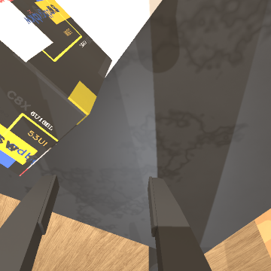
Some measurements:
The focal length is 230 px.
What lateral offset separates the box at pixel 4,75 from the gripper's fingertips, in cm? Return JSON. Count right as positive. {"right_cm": -4.5}
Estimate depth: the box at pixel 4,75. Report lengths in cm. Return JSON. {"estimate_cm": 10.7}
